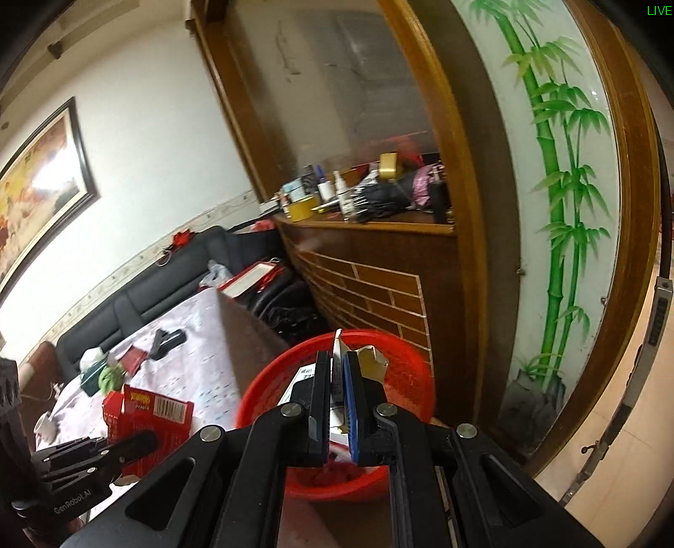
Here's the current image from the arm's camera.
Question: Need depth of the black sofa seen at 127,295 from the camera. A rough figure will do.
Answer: 135 centimetres

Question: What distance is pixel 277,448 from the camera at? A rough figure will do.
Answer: 6 centimetres

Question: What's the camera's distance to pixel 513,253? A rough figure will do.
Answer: 38 centimetres

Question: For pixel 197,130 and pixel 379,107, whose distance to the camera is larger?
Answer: pixel 197,130

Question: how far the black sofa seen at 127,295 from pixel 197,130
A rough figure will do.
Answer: 127 centimetres

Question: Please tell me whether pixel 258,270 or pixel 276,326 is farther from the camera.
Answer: pixel 258,270

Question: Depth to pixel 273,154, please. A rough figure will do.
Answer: 127 centimetres

